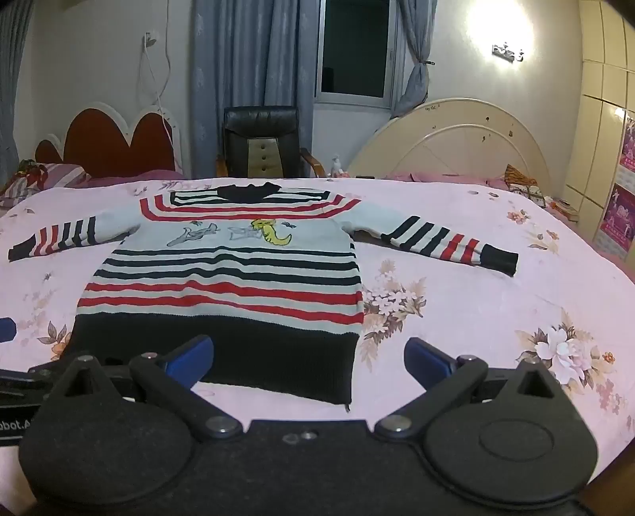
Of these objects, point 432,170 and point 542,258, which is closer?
point 542,258

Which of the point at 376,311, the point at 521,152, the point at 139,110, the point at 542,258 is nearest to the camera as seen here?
the point at 376,311

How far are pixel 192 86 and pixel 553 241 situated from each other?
1999 mm

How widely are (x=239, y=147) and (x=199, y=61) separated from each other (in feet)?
2.204

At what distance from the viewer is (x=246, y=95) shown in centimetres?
160.2

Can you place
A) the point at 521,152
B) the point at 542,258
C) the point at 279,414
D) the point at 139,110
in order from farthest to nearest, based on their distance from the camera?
1. the point at 521,152
2. the point at 139,110
3. the point at 542,258
4. the point at 279,414

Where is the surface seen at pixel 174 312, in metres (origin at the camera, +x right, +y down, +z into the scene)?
(-0.185, 0.057, 0.365)

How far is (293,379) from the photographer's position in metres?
0.300

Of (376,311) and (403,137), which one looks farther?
(403,137)

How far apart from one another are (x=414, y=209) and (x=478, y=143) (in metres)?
1.806

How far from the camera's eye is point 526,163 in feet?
6.485

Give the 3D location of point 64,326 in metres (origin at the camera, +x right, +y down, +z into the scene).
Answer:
(-0.364, 0.082, 0.316)

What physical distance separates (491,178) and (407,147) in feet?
2.714

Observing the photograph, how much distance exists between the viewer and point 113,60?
1329 mm

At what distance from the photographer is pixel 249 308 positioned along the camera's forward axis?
0.383 metres

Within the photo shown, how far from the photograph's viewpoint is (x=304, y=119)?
168.8 cm

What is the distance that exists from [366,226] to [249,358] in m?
0.375

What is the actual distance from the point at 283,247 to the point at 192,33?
1.881 m

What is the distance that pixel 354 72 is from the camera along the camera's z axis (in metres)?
1.718

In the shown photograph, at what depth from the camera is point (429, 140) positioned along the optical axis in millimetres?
1890

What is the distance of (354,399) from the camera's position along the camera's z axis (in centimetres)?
28.4

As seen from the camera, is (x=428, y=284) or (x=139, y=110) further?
(x=139, y=110)

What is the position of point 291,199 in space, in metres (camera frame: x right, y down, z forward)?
(-0.049, -0.167, 0.690)
